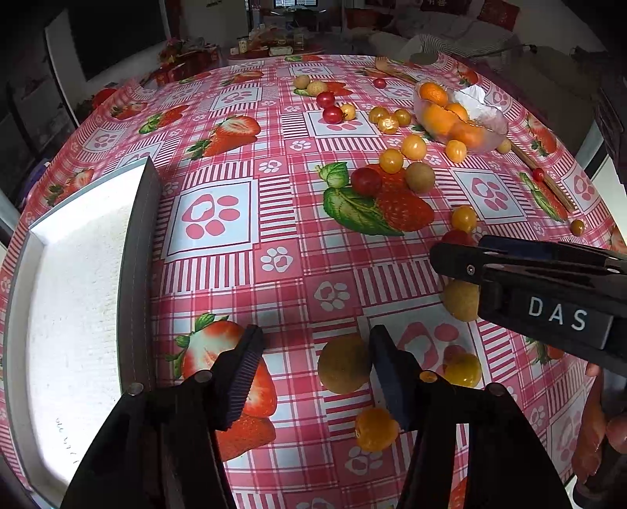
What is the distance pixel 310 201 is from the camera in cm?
17.1

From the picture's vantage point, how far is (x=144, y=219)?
0.442 feet

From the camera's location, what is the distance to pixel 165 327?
0.408 feet

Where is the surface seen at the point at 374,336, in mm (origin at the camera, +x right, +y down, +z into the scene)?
(27, 32, 108)

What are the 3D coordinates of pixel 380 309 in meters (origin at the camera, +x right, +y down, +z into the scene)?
(0.037, 0.024, 0.132)

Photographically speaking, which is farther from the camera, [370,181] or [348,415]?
[370,181]

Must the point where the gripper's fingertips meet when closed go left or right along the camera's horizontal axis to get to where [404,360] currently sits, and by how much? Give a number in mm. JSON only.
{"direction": "right", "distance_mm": 34}

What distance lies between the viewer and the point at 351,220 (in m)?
0.163

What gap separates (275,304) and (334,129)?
193 millimetres

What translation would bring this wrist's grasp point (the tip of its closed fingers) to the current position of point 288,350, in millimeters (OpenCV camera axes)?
(-14, 9, -8)

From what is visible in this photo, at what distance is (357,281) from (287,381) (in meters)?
0.069

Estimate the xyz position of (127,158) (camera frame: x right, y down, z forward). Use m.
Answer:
(-0.249, -0.145, 0.222)

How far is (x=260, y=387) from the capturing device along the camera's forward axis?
112 millimetres

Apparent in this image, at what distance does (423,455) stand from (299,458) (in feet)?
0.262

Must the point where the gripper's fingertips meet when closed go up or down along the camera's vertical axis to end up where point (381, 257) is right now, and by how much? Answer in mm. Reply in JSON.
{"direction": "up", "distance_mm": 41}

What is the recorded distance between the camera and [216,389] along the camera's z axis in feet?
0.232

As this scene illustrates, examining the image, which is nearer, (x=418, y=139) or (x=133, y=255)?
(x=133, y=255)

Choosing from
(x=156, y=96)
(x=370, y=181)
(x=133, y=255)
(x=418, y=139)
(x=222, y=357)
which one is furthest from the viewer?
(x=156, y=96)

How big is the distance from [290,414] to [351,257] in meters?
0.098

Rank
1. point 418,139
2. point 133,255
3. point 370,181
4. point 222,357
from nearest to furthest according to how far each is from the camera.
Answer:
point 222,357, point 133,255, point 370,181, point 418,139

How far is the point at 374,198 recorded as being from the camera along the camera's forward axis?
17.4cm

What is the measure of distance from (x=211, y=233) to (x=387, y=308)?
12.6cm

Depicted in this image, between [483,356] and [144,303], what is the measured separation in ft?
0.695

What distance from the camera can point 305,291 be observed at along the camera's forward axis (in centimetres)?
13.8

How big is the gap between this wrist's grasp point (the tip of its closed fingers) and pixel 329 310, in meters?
0.014

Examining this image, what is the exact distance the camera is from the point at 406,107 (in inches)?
10.48

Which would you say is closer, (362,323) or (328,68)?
(362,323)
